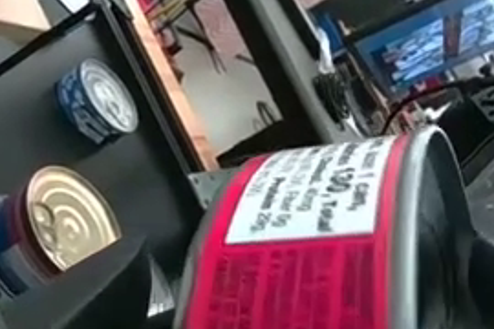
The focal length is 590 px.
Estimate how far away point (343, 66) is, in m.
1.13
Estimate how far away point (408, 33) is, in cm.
104.8
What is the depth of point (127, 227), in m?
0.58
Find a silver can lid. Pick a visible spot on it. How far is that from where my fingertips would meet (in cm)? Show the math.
Where the fingertips would meet: at (316, 258), depth ≈ 11.0 cm
Silver can lid: at (107, 92), depth ≈ 61.9 cm
Forward = object depth - fingertip depth = 61.9 - 11.0 = 50.9 cm
Right of the fingertips ≈ -17.1 cm
Down from the fingertips ≈ -8.5 cm
Straight-line distance = √(forward² + right² + down²) = √(50.9² + (-17.1)² + (-8.5)²) = 54.4 cm
